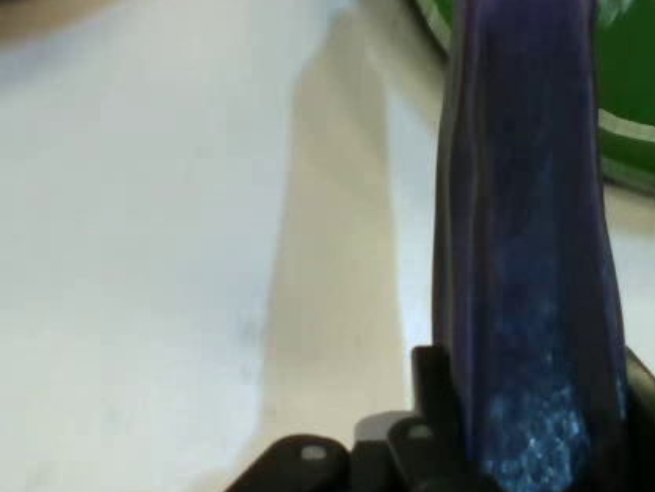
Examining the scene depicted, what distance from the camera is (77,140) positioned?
0.31m

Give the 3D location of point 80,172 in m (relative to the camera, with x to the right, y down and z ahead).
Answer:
(-0.080, -0.024, 0.311)

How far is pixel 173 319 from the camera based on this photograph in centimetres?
30.3

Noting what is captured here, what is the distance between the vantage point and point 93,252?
305 mm

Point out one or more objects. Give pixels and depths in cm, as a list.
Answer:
- eggplant (528, 252): 16.1 cm

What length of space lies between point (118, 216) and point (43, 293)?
3.3cm

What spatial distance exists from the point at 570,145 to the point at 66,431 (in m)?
0.19

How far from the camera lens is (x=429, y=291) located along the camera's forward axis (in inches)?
12.40

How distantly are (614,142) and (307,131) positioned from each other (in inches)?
4.25

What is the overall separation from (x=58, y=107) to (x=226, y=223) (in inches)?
2.63

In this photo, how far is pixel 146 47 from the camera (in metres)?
0.32

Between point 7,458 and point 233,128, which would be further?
point 233,128

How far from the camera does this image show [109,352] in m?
0.30

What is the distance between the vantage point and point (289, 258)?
0.31 m

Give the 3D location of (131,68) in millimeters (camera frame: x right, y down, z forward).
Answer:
(-66, -60, 321)

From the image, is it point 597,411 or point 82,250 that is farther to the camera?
point 82,250

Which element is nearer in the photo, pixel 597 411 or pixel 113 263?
pixel 597 411

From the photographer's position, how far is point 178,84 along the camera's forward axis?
32.2 cm
